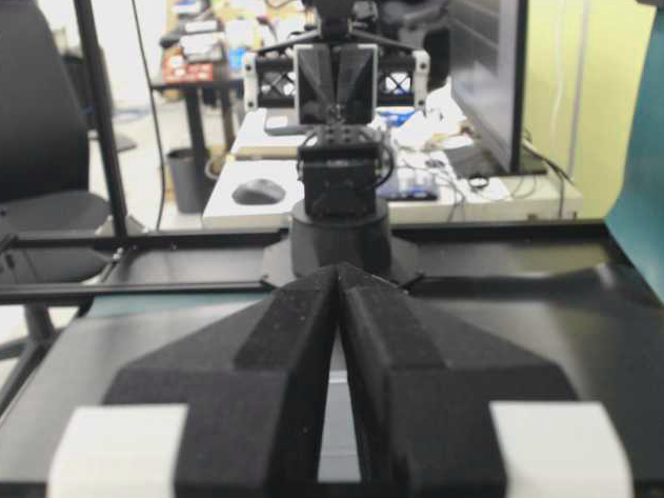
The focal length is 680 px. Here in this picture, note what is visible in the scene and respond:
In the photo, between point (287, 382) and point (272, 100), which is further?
point (272, 100)

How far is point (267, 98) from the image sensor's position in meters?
0.58

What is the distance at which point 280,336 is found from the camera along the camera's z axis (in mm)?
100

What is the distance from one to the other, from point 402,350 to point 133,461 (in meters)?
0.04

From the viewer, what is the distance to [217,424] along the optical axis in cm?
7.8

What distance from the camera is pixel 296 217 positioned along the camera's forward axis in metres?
0.70

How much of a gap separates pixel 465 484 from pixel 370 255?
630 millimetres

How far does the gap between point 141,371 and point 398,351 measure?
34mm

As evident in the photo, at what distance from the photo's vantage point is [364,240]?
2.266ft

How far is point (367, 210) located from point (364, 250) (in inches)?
1.62

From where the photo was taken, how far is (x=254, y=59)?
0.57 metres

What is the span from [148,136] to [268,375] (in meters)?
4.11

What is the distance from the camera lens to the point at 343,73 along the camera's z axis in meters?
0.55

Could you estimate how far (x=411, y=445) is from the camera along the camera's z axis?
3.03 inches

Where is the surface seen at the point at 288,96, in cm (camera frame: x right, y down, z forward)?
(-3.7, -13.0, 58.3)

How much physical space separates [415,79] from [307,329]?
0.50 meters

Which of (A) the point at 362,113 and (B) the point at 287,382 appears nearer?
(B) the point at 287,382

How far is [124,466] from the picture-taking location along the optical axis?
0.245 ft

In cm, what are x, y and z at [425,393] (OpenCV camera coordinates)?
(1.1, 1.7, 8.0)

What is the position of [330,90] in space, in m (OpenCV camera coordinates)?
(-0.001, -0.128, 0.555)

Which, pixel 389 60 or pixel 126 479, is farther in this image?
pixel 389 60
